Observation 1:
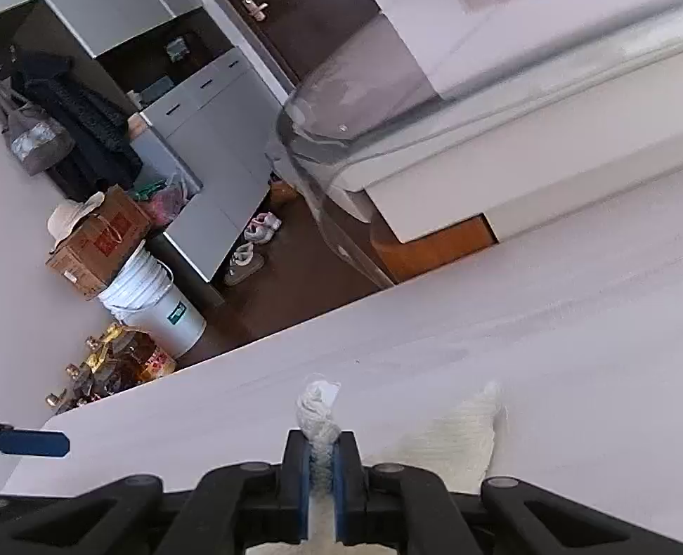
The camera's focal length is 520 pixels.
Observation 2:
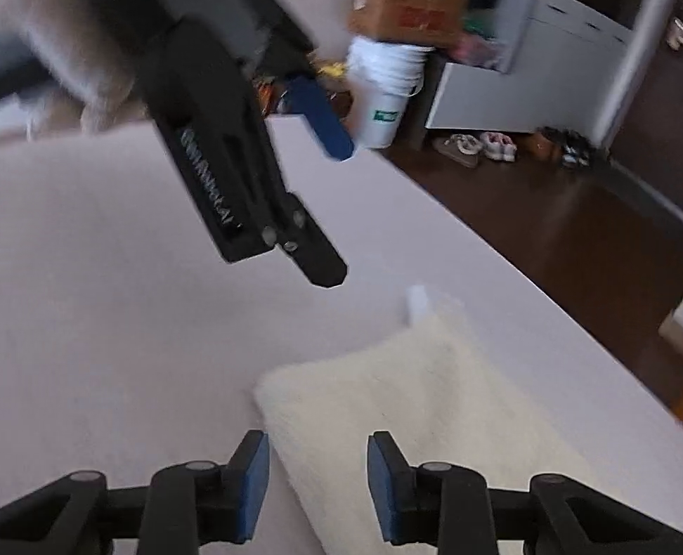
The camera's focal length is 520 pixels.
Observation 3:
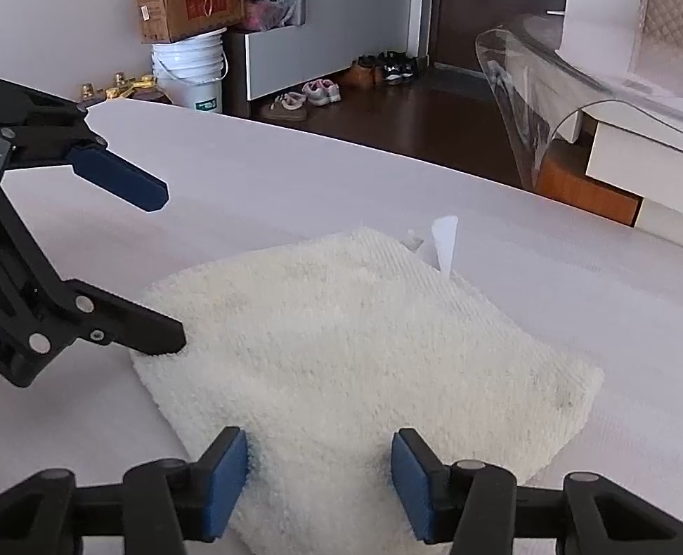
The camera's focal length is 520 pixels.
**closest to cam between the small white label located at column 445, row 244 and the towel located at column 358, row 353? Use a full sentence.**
Of the small white label located at column 445, row 244 and the towel located at column 358, row 353, the shallower in depth is the towel.

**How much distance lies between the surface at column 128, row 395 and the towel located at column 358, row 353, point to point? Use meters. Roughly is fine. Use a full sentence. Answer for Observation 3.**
The 3D distance between the surface at column 128, row 395 and the towel located at column 358, row 353 comes to 0.1 m.

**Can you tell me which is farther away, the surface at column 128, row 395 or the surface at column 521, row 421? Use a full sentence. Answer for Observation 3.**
Depth comparison of the surface at column 128, row 395 and the surface at column 521, row 421: the farther is the surface at column 128, row 395.

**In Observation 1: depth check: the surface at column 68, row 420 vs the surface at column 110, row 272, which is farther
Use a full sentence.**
Between the surface at column 68, row 420 and the surface at column 110, row 272, the one lying at greater depth is the surface at column 110, row 272.

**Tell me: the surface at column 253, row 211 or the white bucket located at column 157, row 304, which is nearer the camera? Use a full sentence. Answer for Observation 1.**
Of the surface at column 253, row 211 and the white bucket located at column 157, row 304, the lower depth value goes to the white bucket located at column 157, row 304.

